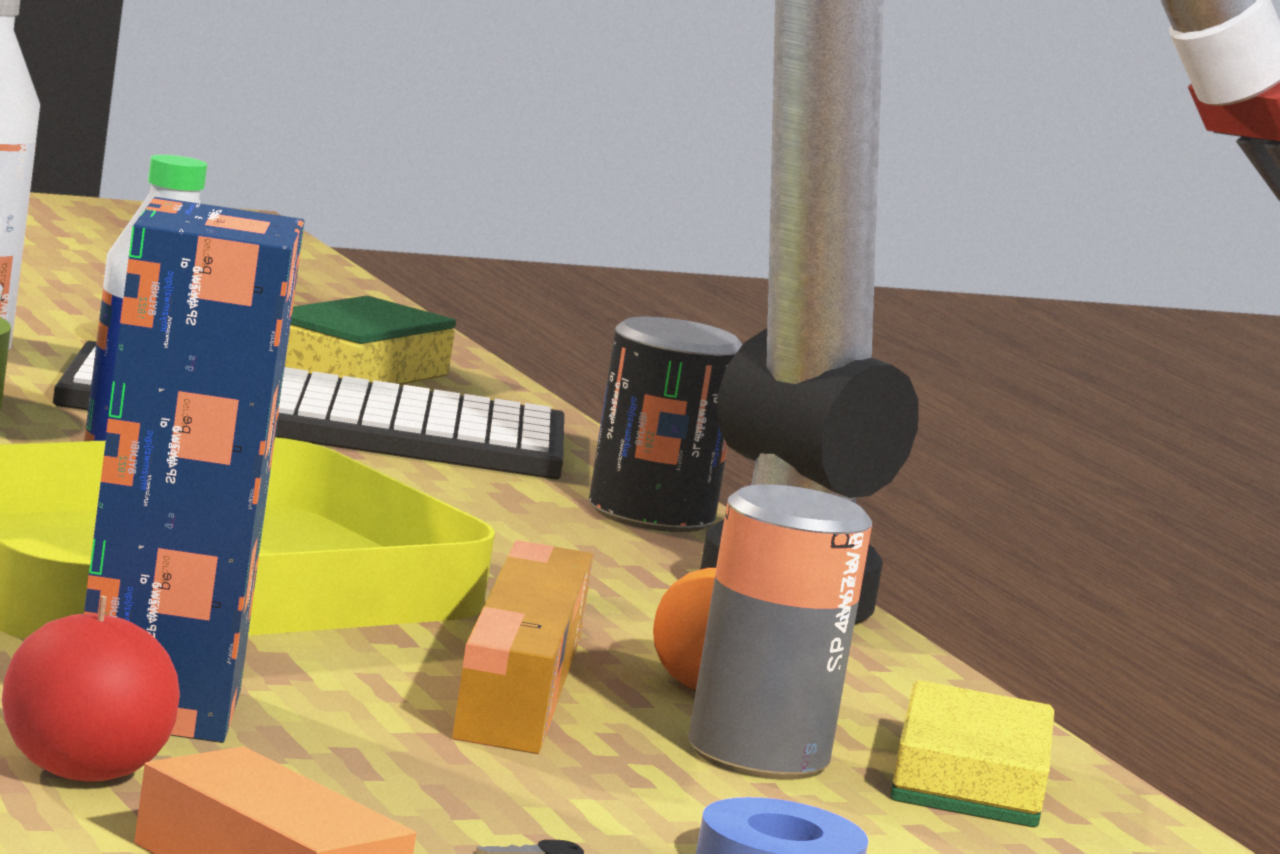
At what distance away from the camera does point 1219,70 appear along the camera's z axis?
2.033 metres

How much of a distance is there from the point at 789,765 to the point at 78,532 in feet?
1.389

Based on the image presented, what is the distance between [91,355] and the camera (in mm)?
2119

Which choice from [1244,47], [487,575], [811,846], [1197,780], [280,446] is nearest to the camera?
[811,846]

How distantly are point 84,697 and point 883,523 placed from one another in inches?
150.18

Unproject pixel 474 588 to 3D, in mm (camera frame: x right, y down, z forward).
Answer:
(-83, 81, 1753)

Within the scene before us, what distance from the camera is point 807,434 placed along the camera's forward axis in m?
1.811

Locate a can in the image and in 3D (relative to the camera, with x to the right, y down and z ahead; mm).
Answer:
(779, 631), at (62, 91, 1558)

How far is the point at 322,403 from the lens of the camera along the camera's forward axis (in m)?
2.090

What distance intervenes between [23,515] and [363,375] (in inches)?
17.25

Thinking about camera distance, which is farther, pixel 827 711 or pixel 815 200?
pixel 815 200

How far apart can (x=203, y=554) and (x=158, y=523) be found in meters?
0.023

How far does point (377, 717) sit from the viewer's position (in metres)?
1.576

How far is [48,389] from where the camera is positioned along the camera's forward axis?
209.0 centimetres

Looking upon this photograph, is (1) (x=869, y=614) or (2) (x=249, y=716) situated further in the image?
(1) (x=869, y=614)

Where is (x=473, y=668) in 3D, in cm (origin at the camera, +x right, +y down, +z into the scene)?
(-7.4, 10.7, 155.4)

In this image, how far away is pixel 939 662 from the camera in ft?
5.937

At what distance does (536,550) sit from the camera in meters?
1.724
